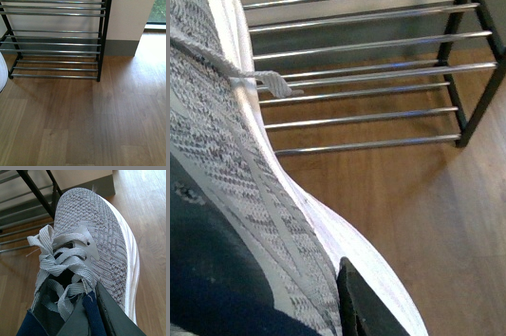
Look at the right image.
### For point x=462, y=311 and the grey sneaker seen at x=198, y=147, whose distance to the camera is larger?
Point x=462, y=311.

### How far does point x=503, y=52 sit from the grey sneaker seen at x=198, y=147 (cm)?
54.2cm.

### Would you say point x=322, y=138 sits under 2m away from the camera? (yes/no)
Yes.

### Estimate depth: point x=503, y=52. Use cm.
53.8cm.

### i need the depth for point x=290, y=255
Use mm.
79mm.

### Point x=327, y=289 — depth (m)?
0.080m.

